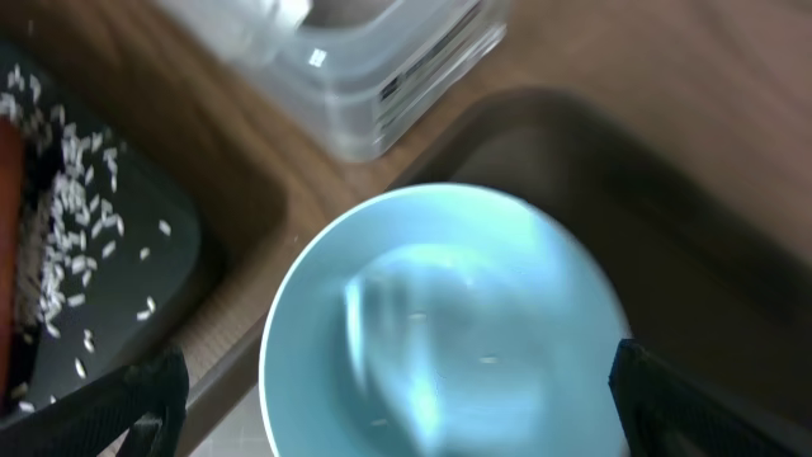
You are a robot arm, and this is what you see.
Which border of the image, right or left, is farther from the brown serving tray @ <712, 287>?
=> Left
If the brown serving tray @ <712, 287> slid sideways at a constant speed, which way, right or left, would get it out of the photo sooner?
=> Right
